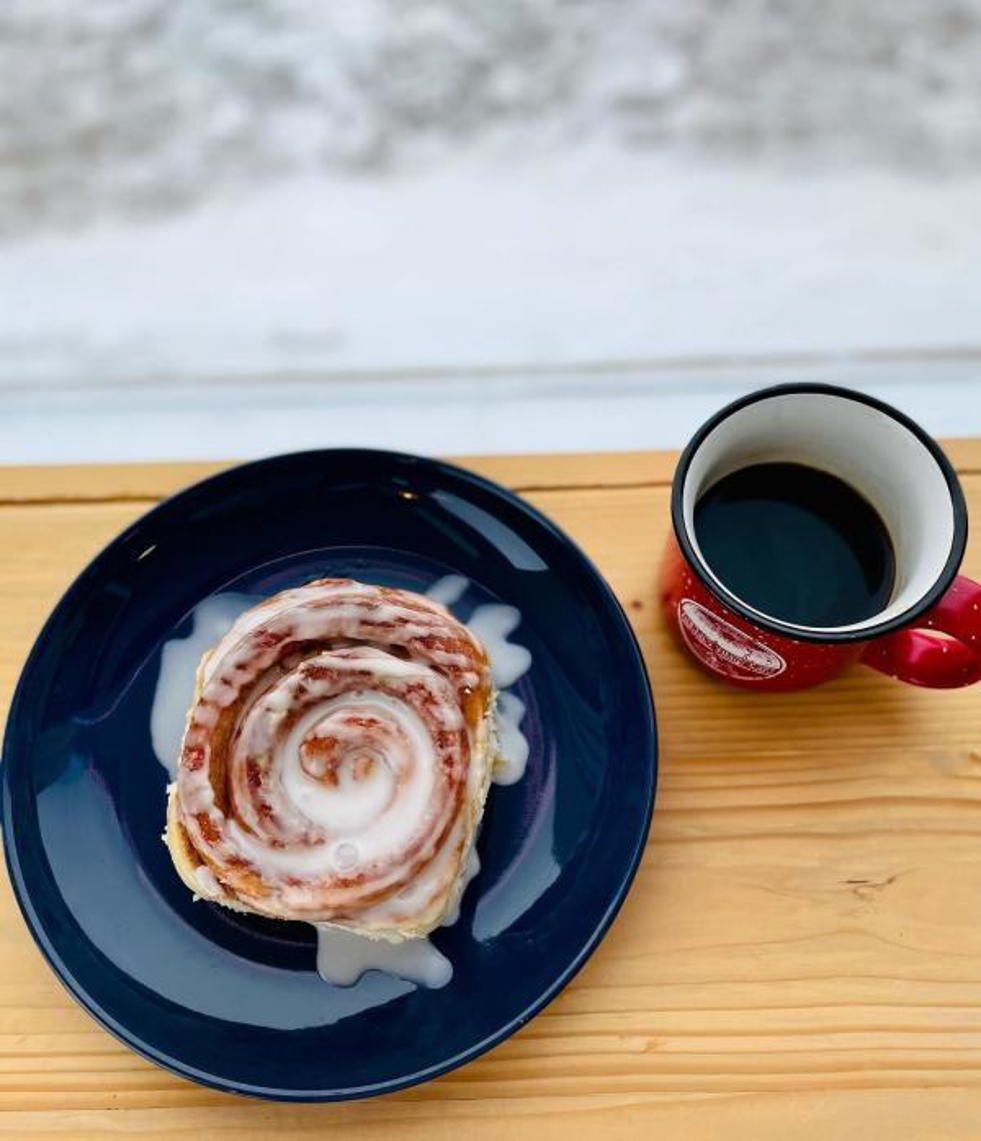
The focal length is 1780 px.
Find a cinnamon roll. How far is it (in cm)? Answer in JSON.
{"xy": [335, 762], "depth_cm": 53.7}
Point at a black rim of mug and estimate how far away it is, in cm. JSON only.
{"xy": [775, 621], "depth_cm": 51.9}
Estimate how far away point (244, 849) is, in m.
0.526
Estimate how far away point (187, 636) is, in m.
0.576
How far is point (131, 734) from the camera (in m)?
0.564
